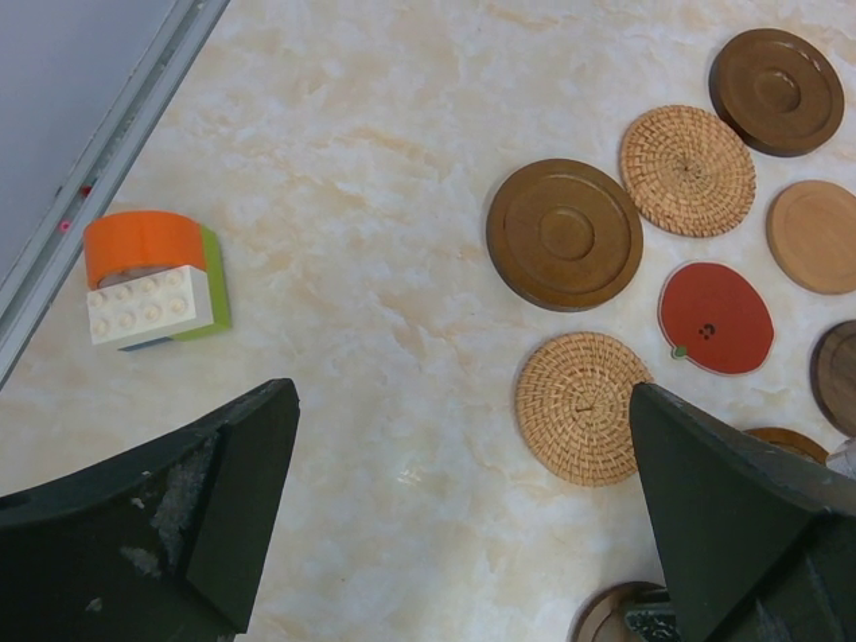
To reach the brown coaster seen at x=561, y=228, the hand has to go right.
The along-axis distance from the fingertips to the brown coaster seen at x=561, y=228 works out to two hundred twenty-nine millimetres.
